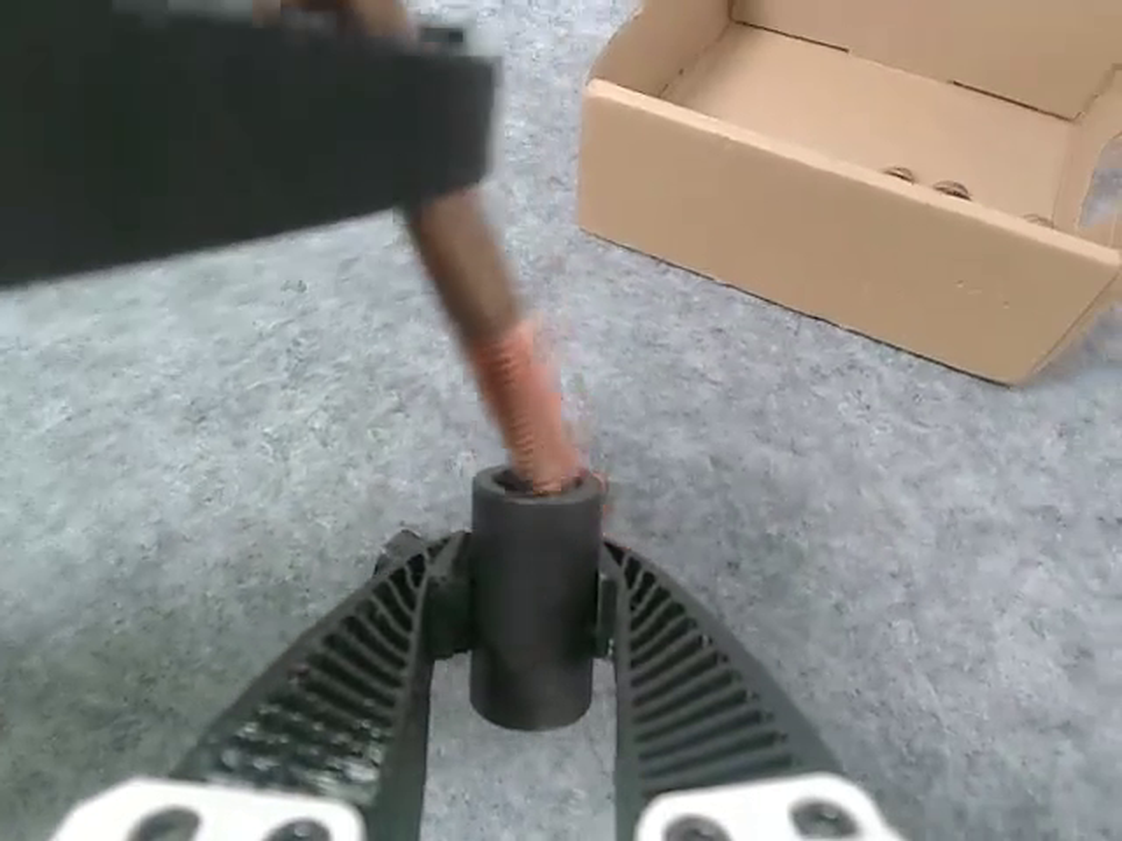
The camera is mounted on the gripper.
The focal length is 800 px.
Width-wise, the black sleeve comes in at 0.019m.
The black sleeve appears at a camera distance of 0.115m.
